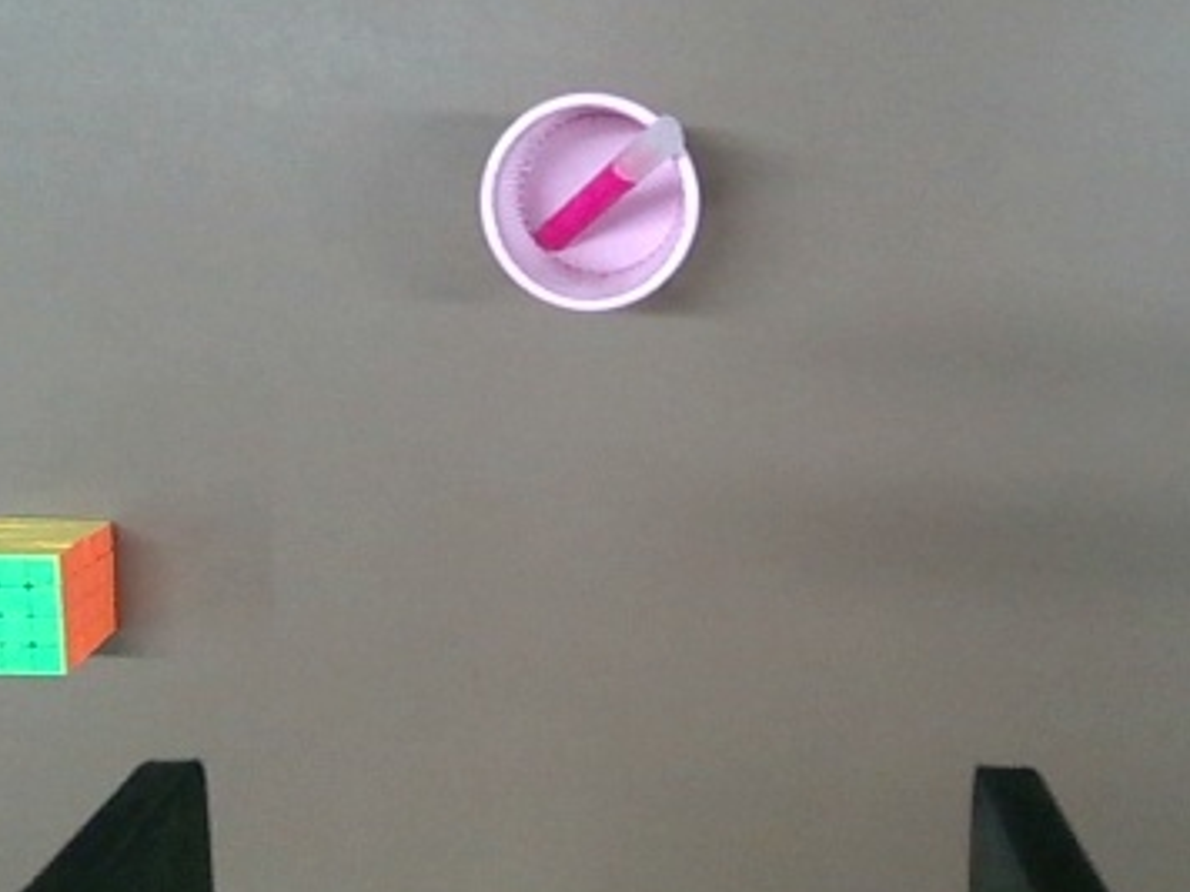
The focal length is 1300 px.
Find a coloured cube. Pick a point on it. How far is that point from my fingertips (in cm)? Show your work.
Where the fingertips would meet: at (590, 844), depth ≈ 16.4 cm
Coloured cube: at (28, 582), depth ≈ 60.3 cm
Ahead = object depth − fingertip depth = 60.3 − 16.4 = 43.9 cm
Right of the fingertips ≈ -29.1 cm
Down from the fingertips ≈ 4.5 cm
Straight-line distance = √(ahead² + right² + down²) = √(43.9² + (-29.1)² + 4.5²) = 52.9 cm
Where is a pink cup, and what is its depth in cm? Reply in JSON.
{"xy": [613, 255], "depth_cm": 62.9}
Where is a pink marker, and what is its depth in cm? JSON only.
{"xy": [656, 141], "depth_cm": 54.5}
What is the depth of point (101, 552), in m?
0.647
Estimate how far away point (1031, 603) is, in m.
0.667
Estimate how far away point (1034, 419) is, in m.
0.652
